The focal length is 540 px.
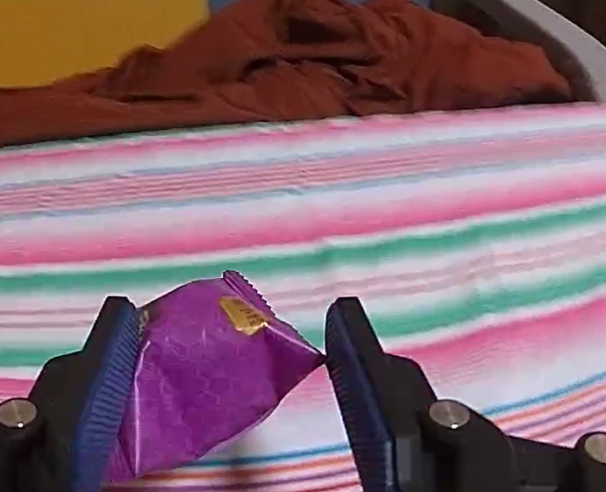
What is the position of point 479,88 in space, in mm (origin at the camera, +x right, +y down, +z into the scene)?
(172, -144, 480)

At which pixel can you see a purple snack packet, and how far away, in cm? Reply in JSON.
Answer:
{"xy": [199, 380], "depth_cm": 11.9}

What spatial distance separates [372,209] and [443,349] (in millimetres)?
94

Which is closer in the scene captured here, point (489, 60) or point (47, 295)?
point (47, 295)

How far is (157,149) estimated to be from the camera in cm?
32.5

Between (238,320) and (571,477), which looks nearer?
(571,477)

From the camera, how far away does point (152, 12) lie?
74.3 centimetres

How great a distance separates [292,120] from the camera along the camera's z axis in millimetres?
409

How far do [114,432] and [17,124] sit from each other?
321mm

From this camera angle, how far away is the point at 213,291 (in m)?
0.137

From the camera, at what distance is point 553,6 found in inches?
30.34

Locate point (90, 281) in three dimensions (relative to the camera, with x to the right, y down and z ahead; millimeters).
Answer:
(-99, 19, 241)

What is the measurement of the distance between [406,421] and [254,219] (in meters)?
0.204

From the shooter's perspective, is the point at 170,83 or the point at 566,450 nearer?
the point at 566,450

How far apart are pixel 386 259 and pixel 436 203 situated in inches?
2.07

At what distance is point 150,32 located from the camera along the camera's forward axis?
75.8 cm

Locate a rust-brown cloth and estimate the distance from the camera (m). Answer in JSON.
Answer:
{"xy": [243, 82], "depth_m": 0.430}

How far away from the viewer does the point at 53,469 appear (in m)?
0.068

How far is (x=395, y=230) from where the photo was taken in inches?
10.70
